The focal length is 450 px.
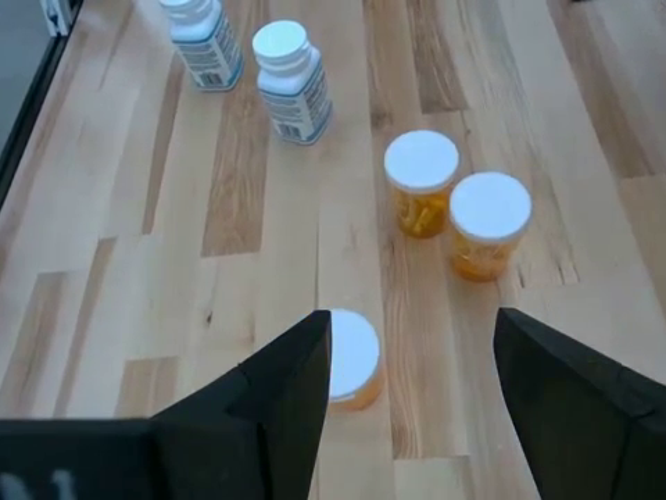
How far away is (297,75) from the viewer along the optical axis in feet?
1.09

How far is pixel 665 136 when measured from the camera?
0.32 m

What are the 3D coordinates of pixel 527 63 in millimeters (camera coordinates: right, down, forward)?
(172, -164, 384)

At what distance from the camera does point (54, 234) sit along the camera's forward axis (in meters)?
0.39

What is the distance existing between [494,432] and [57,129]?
0.46m

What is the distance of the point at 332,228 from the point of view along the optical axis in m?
0.34

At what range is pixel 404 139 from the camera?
0.28m

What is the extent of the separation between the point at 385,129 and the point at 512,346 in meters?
0.31

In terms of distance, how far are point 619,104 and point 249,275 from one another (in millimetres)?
321

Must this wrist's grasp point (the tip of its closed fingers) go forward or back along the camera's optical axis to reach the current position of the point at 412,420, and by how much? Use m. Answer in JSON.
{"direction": "forward", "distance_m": 0.157}

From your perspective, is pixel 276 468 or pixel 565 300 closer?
pixel 276 468

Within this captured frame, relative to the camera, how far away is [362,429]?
268 millimetres

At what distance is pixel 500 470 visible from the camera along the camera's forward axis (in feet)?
0.80

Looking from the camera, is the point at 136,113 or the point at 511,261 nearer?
the point at 511,261

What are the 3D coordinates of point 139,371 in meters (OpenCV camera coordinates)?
(-0.129, 0.082, 0.314)

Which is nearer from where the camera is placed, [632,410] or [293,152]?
[632,410]

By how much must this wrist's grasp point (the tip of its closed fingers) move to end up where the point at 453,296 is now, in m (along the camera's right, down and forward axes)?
(0.060, 0.012, 0.189)

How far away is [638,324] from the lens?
26.4cm

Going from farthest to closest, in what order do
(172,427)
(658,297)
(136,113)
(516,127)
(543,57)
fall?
(136,113) → (543,57) → (516,127) → (658,297) → (172,427)

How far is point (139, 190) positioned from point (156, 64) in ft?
0.52

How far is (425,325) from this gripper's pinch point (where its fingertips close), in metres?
0.19

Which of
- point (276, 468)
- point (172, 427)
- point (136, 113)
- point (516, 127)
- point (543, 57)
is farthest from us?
point (136, 113)

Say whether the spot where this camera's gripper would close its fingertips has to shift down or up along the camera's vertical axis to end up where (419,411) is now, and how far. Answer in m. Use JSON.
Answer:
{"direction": "down", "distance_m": 0.077}

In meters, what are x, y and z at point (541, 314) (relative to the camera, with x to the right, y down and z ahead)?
(0.134, 0.041, 0.279)

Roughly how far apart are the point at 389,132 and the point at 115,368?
0.27 metres

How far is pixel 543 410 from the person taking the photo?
0.255 ft

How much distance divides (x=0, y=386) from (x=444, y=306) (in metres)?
0.31
